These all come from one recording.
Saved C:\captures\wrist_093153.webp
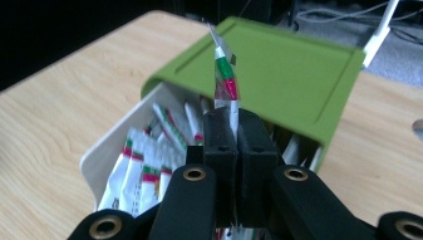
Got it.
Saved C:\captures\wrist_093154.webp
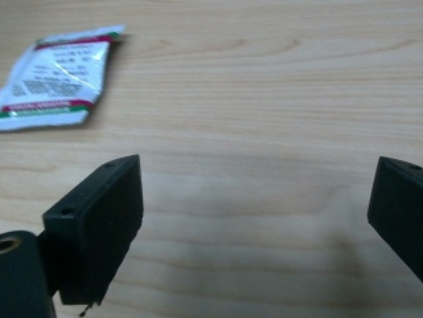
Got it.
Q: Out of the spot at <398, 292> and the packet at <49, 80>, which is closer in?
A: spot at <398, 292>
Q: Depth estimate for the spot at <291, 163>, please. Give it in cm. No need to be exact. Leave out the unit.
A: 13
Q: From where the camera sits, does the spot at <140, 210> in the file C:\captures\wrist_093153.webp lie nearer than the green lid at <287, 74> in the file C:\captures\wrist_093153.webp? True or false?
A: True
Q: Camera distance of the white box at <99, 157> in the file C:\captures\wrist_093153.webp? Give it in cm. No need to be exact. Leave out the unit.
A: 20
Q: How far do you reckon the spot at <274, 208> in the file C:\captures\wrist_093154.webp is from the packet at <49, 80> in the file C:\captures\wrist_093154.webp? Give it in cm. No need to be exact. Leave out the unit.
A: 14
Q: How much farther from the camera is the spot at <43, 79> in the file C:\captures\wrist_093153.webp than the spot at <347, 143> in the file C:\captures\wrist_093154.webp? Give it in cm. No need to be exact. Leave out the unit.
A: 33
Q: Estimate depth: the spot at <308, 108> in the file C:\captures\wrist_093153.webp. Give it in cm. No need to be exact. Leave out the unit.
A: 19
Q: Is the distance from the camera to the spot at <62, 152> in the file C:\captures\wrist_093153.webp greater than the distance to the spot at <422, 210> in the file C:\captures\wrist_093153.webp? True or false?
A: True
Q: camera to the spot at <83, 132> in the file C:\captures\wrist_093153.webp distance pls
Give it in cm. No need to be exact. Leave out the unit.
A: 37
